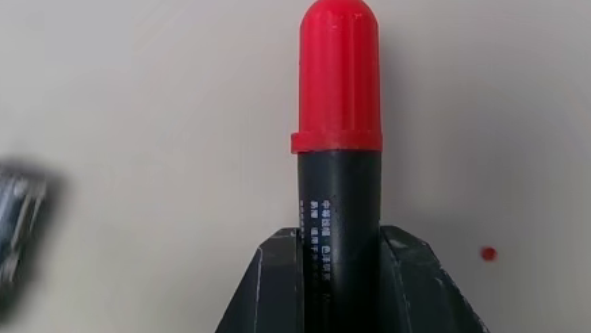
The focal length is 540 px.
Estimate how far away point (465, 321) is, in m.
0.088
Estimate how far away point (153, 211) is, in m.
0.140
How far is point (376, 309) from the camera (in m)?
0.110
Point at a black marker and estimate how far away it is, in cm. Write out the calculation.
Pixel: (337, 67)
Edge pixels: (300, 232), (377, 232)
Apparent size = 377 - 300 = 77 px
True size ≈ 1.6 cm
Depth = focal length * true size / apparent size = 540 * 1.6 / 77 = 11.2 cm
